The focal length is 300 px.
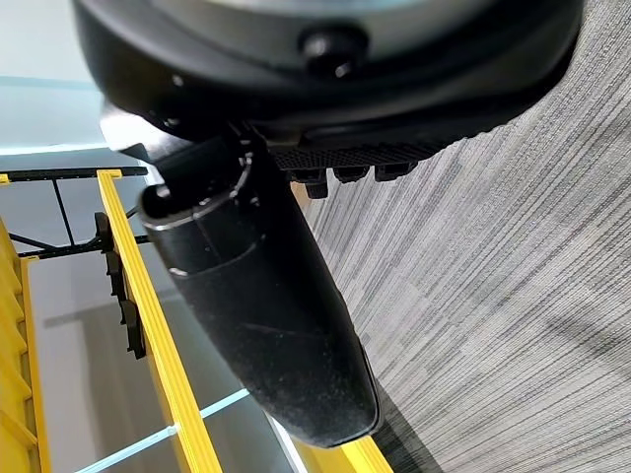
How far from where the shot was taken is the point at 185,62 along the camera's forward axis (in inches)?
1.82

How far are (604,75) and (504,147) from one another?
169mm

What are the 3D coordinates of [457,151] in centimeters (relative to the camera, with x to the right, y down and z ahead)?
(31.7, -20.7, 65.2)

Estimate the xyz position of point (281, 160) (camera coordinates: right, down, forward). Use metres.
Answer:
(-0.008, -0.022, 0.078)

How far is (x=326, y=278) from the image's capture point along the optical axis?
0.291 ft

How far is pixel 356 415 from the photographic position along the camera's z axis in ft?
0.311

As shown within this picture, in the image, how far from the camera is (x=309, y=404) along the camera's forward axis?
9.0 centimetres

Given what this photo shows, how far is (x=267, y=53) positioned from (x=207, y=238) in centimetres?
3.7

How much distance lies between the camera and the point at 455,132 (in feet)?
0.203

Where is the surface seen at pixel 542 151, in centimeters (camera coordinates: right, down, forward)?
(41.0, -16.8, 52.8)

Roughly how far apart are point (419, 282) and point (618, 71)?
21.39 inches

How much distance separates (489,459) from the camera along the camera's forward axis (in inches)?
28.87

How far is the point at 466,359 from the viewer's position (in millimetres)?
736

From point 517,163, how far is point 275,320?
0.654 m

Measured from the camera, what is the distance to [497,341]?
0.669 meters

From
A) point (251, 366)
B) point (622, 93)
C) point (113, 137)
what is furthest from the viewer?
point (622, 93)

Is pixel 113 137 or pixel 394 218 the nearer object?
pixel 113 137

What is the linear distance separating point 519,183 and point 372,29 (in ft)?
2.163

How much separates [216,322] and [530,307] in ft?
2.332

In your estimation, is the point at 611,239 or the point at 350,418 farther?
the point at 611,239

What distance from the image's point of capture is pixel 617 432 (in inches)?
20.32

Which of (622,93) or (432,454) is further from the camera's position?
(432,454)

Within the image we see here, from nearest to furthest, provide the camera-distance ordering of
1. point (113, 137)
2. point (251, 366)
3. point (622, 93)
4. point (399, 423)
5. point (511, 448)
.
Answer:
point (113, 137)
point (251, 366)
point (622, 93)
point (511, 448)
point (399, 423)
